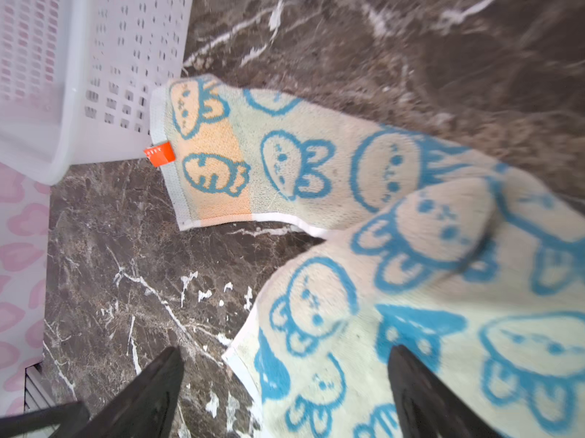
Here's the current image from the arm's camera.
Q1. What's the range from the camera to the spot at pixel <166, 25>? A rough figure will do. Spell it out.
A1. Two hundred fourteen millimetres

Q2. Checking: how far is the spot at pixel <304, 187> from my camera right now? A rough figure will do. Spell it out.
A2. One hundred seventy-five millimetres

Q3. Which would the camera see as farther away: the spot at pixel <313, 275> or the spot at pixel <209, 399>?
A3. The spot at pixel <209, 399>

Q4. Taking depth into account, what's the distance between the spot at pixel <313, 275> and the spot at pixel <166, 25>? A rough figure will do. Spell it out.
A4. Two hundred thirty-eight millimetres

Q5. Need depth of the spot at pixel <173, 181> from the camera. A rough figure will do. Spell it out.
A5. Two hundred twenty-three millimetres

Q6. What is the depth value of the spot at pixel <378, 50>? A rough figure will do. Spell it out.
A6. One hundred sixty-seven millimetres

Q7. I'd like the distance from the camera to the spot at pixel <46, 397>. A rough figure will do. Spell it out.
A7. Four hundred thirty-seven millimetres

